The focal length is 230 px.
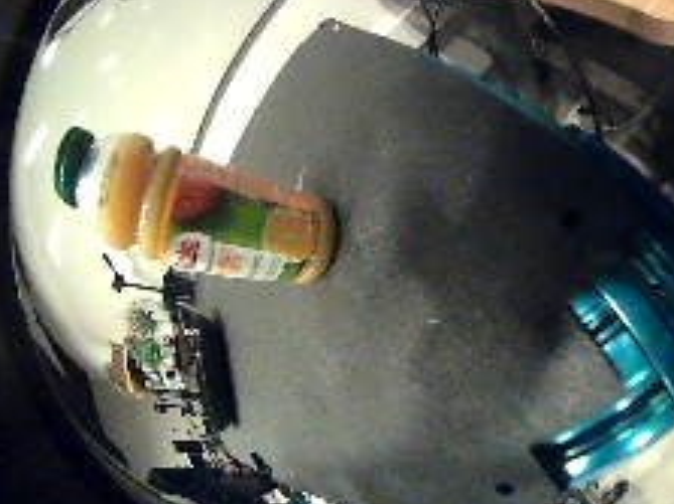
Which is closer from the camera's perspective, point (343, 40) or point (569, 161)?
point (569, 161)

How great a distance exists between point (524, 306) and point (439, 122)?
0.107 m

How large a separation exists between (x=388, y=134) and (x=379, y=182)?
0.037 meters

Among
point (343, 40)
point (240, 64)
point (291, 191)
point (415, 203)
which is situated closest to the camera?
point (415, 203)

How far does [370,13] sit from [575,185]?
0.819 m

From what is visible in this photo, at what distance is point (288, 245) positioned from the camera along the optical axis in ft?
0.469

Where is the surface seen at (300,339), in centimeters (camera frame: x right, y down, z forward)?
(-3.3, 7.2, 19.7)

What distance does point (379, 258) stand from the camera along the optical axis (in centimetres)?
13.4

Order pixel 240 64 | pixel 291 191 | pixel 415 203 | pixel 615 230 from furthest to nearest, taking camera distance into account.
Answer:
pixel 240 64
pixel 291 191
pixel 415 203
pixel 615 230

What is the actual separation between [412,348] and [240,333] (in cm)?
29.8

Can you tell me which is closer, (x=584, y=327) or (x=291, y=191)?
(x=584, y=327)

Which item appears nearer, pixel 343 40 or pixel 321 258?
pixel 321 258

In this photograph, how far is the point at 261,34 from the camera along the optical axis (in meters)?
0.506

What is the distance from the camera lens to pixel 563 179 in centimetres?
5.6

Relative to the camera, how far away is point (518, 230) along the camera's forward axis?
7.2 centimetres

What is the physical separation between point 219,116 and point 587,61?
53.86 inches

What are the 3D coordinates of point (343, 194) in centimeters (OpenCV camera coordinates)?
(0.3, -4.2, 17.1)

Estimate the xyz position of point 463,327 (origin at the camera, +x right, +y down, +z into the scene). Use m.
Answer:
(0.051, 0.035, 0.088)

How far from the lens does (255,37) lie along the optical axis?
1.681 feet

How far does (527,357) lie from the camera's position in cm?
6.5

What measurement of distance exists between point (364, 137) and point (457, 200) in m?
0.100

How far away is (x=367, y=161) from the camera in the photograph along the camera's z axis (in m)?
0.155

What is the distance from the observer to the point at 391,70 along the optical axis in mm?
154
